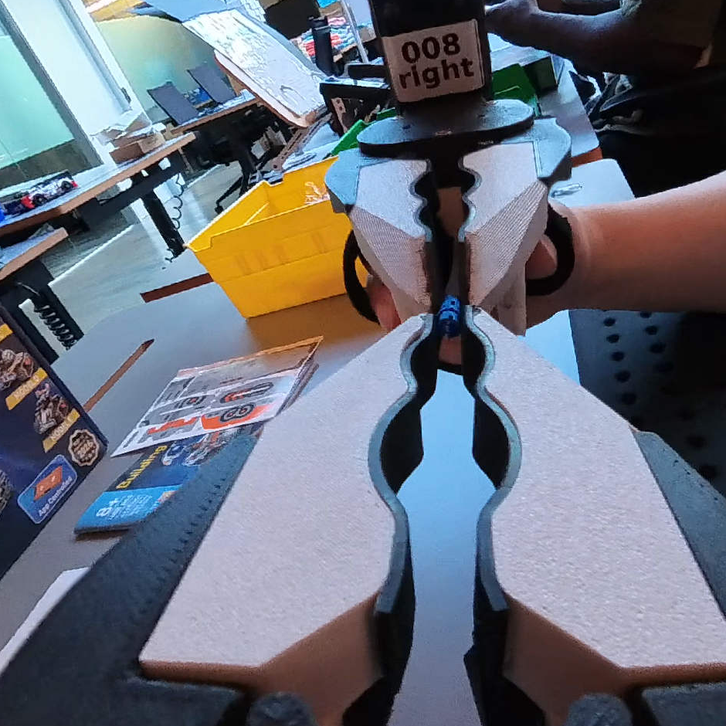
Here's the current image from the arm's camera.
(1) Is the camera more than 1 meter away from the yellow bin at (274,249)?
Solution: no
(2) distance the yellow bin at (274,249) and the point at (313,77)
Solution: 1.06 meters
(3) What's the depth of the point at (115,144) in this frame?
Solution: 3.30 meters
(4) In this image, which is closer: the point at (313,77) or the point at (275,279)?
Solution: the point at (275,279)
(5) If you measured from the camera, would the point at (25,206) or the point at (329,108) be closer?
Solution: the point at (329,108)
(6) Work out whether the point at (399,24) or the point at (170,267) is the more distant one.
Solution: the point at (170,267)
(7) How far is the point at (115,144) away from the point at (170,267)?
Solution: 2.50 meters
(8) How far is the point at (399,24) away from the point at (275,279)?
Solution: 0.45 meters
